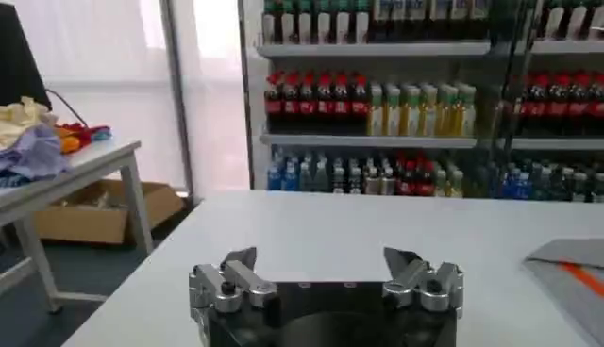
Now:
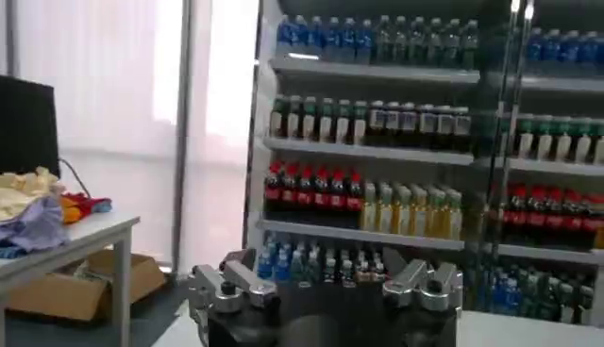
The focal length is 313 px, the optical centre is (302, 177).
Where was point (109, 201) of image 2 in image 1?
[107, 128]
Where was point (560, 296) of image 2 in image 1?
[572, 184]
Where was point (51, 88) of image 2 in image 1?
[10, 7]
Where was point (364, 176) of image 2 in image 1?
[370, 78]
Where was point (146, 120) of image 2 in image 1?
[132, 42]
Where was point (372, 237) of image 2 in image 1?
[379, 142]
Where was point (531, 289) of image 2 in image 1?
[543, 181]
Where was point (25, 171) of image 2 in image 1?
[11, 102]
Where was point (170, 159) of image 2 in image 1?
[166, 82]
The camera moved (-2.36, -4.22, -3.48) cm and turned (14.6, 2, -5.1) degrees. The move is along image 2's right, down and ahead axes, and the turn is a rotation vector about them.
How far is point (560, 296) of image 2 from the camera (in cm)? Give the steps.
Same point in image 1: (572, 184)
Lens distortion: small
Without the rotation = (572, 184) rotated by (-14.6, -2, 5.1) degrees = (561, 289)
Shift in y = 289 - 296 = -7 px, too small to triangulate
Depth by eye: about 128.7 cm
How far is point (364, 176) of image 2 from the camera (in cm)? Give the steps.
Same point in image 1: (370, 78)
Lens distortion: small
Without the rotation = (370, 78) rotated by (-14.6, -2, 5.1) degrees = (361, 167)
Shift in y = 167 - 176 = -9 px, too small to triangulate
Depth by eye: about 162.6 cm
